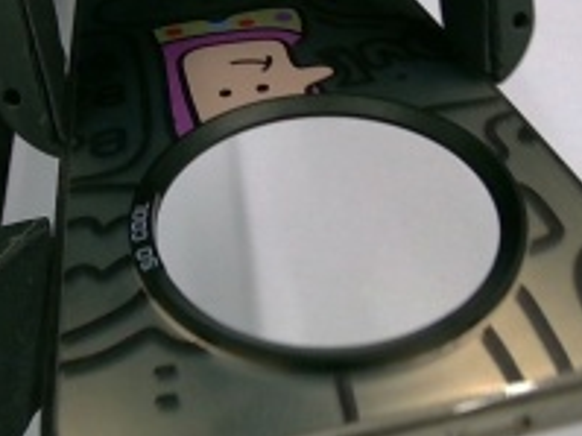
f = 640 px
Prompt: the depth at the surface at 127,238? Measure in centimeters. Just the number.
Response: 7.9

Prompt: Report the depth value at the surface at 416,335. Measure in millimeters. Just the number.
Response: 66

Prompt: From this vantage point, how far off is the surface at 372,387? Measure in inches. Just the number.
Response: 2.4

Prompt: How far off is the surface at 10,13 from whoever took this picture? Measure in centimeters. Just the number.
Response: 8.8

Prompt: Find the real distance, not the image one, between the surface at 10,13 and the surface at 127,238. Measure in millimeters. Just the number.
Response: 38

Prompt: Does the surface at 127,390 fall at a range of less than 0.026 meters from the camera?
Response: no

